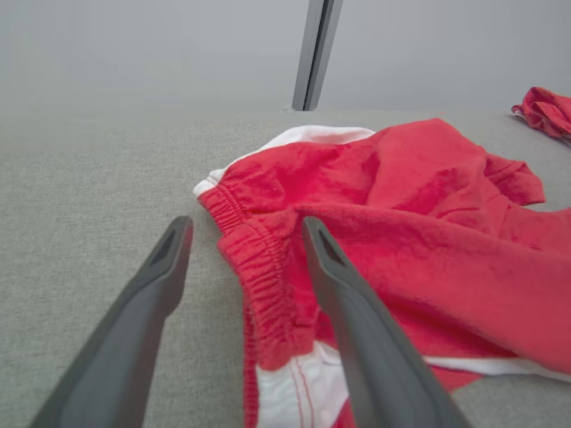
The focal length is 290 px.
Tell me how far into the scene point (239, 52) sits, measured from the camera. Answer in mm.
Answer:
It's 564 mm away.
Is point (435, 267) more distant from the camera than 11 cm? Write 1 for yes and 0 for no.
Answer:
1
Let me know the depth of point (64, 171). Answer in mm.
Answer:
Point (64, 171) sits about 223 mm away.
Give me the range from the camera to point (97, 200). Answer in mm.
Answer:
Around 200 mm.
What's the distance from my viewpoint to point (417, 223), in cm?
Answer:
14.5 cm from the camera.
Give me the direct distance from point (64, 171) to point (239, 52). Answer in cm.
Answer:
About 45.6 cm, straight-line.
